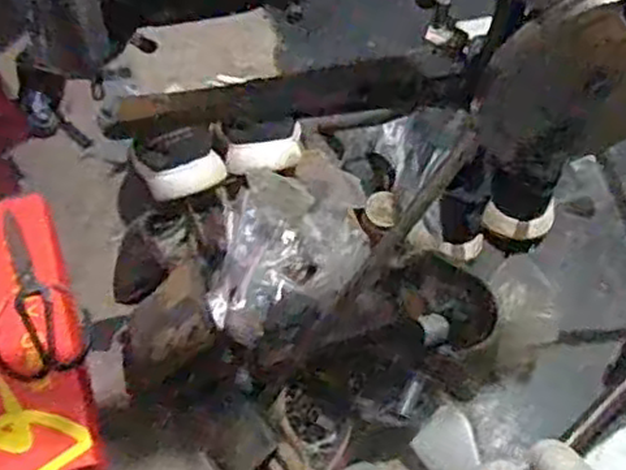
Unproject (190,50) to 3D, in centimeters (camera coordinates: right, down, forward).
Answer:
(-16.1, -24.0, 107.9)

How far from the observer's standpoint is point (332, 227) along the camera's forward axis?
2.853 feet

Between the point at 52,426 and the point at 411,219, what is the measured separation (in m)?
0.438

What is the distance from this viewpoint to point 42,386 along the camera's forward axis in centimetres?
74.1

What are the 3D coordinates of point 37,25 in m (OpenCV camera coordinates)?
(-0.149, -0.112, 0.443)

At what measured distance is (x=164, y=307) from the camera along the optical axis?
807 mm

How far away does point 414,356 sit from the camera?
82.1 cm

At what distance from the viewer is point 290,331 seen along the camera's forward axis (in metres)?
0.811

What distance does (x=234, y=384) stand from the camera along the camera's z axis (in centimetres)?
80.8

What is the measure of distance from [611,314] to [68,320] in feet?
2.063

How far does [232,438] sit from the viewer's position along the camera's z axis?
2.658 feet

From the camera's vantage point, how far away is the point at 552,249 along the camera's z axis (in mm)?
1004

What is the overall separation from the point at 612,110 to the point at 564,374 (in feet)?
1.043

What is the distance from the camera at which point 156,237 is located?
2.841 feet

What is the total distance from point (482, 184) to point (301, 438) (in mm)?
358

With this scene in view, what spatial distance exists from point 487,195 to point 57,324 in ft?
1.612

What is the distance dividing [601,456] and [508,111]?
0.392m

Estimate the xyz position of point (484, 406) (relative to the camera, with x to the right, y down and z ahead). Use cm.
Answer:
(18.9, 19.0, 88.6)
